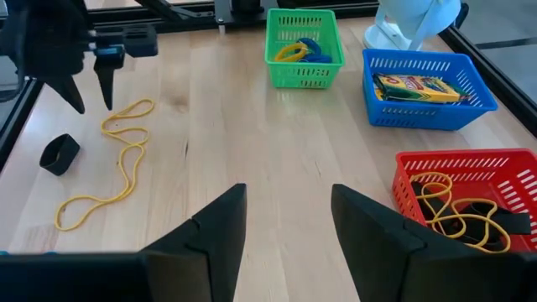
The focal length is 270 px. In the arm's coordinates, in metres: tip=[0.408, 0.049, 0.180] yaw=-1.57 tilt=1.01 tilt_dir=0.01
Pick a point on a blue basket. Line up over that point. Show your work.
Blue basket: at (448, 66)
Going straight down, the gripper lands at: (281, 290)
Gap right in the picture ≈ 0.258 m
Gap up in the picture ≈ 0.296 m
Picture right, in the arm's axes = (cos(yaw), sin(yaw)) = (cos(-1.57), sin(-1.57)) = (0.001, -1.000)
Picture up, in the arm's axes = (-sin(yaw), cos(yaw)) = (1.000, 0.001)
Move = gap right × picture right + gap up × picture up = 0.258 × (0.001, -1.000) + 0.296 × (1.000, 0.001) = (0.296, -0.258) m
Goal = tip + move = (0.408, 0.049) + (0.296, -0.258) = (0.704, -0.209) m
Distance to move = √(0.296² + (-0.258)²) = 0.393 m
Lined up before the move (within 0.02 m)? 0.393 ≥ 0.02, so no
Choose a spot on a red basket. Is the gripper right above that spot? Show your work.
Red basket: at (492, 173)
Going straight down, the gripper lands at: (281, 290)
Gap right in the picture ≈ 0.254 m
Gap up in the picture ≈ 0.122 m
Picture right, in the arm's axes = (cos(yaw), sin(yaw)) = (cos(-1.57), sin(-1.57)) = (0.001, -1.000)
Picture up, in the arm's axes = (-sin(yaw), cos(yaw)) = (1.000, 0.001)
Move = gap right × picture right + gap up × picture up = 0.254 × (0.001, -1.000) + 0.122 × (1.000, 0.001) = (0.122, -0.254) m
Goal = tip + move = (0.408, 0.049) + (0.122, -0.254) = (0.530, -0.205) m
Distance to move = √(0.122² + (-0.254)²) = 0.282 m
Lined up (within 0.02 m)? 0.282 ≥ 0.02, so no
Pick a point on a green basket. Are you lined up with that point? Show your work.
Green basket: at (294, 24)
Going straight down, the gripper lands at: (281, 290)
Gap right in the picture ≈ 0.032 m
Gap up in the picture ≈ 0.420 m
Picture right, in the arm's axes = (cos(yaw), sin(yaw)) = (cos(-1.57), sin(-1.57)) = (0.001, -1.000)
Picture up, in the arm's axes = (-sin(yaw), cos(yaw)) = (1.000, 0.001)
Move = gap right × picture right + gap up × picture up = 0.032 × (0.001, -1.000) + 0.420 × (1.000, 0.001) = (0.420, -0.032) m
Goal = tip + move = (0.408, 0.049) + (0.420, -0.032) = (0.828, 0.017) m
Distance to move = √(0.420² + (-0.032)²) = 0.421 m
Lined up (within 0.02 m)? 0.421 ≥ 0.02, so no
